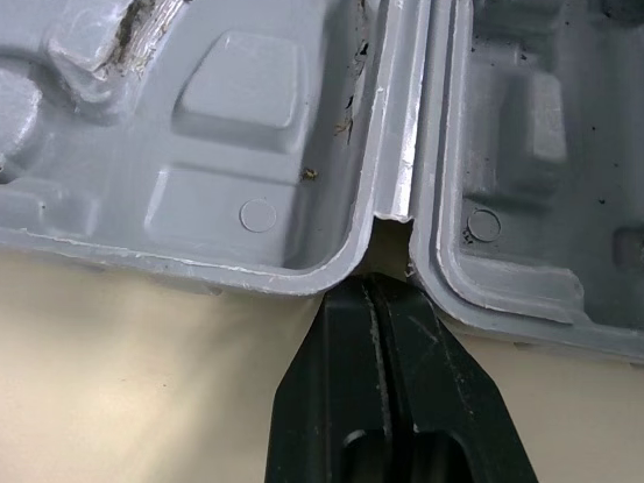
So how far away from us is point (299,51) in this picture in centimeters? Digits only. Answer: 11.4
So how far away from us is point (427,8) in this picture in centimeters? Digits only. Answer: 9.9
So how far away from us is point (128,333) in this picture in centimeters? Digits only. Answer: 9.6
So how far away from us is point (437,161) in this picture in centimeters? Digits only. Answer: 8.4
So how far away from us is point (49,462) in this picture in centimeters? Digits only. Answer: 8.9
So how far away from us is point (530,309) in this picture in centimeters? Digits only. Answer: 7.8
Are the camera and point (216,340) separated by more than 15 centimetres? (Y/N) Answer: N
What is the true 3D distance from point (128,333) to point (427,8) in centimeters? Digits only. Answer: 9.4
